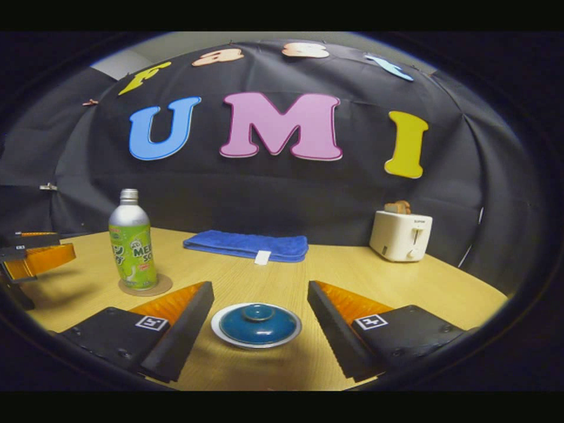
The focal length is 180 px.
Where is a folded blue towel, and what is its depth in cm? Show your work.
Pixel: (247, 243)
Edge pixels: (183, 243), (307, 250)
Size in the image = sqrt((307 - 183)^2 + (250 - 243)^2) = 124 px
Physical size: about 34.1 cm
Depth = focal length * physical size / size in the image = 180 * 34.1 / 124 = 49.5 cm
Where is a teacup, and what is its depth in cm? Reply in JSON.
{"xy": [256, 324], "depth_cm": 12.5}
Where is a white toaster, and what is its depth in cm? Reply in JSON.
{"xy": [400, 235], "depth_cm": 35.1}
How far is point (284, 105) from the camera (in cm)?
39.4
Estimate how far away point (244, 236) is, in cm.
57.7
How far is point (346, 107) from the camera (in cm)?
36.3
